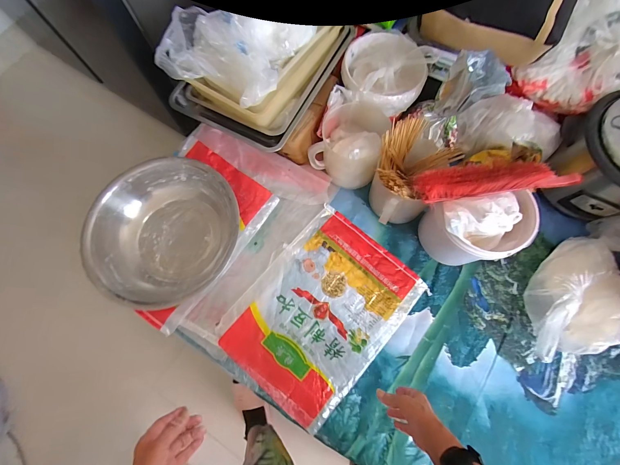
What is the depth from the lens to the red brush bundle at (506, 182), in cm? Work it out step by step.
Edge pixels: (415, 194), (580, 174)
Actual span across the view ≈ 35.1 cm
Span in the image = sqrt((580 - 415)^2 + (194 - 174)^2) = 166 px
Focal length ≈ 290 px
Distance = focal length * actual span / span in the image = 290 * 35.1 / 166 = 61.3 cm
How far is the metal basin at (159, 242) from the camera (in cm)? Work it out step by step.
Edge pixels: (81, 233), (238, 233)
Actual span across the view ≈ 41.6 cm
Span in the image = 238 - 81 = 157 px
Distance = focal length * actual span / span in the image = 290 * 41.6 / 157 = 76.8 cm
